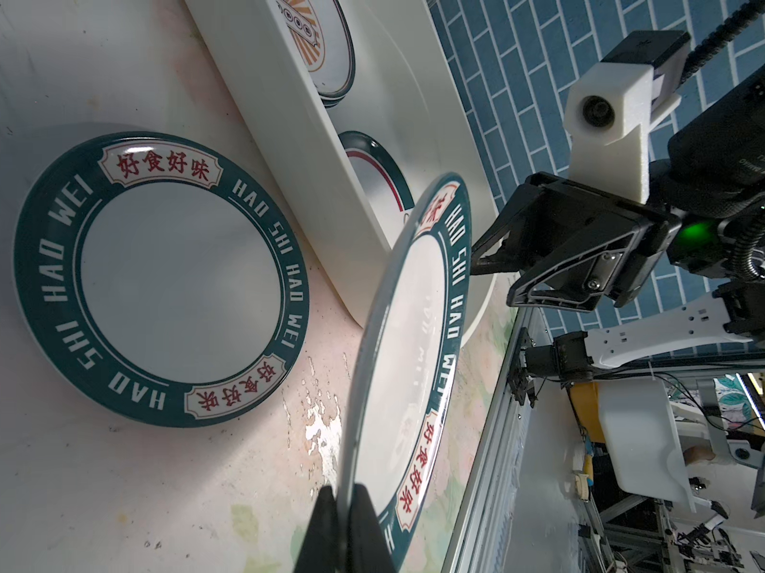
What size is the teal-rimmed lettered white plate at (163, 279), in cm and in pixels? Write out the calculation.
Actual size ≈ 17.5 cm
Opposite edges: (75, 385), (246, 172)
Size in the image = sqrt((246 - 75)^2 + (385 - 172)^2) = 273 px
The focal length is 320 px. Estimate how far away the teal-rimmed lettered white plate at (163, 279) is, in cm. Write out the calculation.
Distance = focal length * actual size / size in the image = 320 * 17.5 / 273 = 20.5 cm
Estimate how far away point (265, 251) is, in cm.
26.6
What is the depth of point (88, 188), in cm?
18.3
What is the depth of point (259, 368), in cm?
24.1
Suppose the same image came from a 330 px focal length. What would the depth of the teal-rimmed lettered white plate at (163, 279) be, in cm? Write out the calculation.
Distance = focal length * actual size / size in the image = 330 * 17.5 / 273 = 21.2 cm
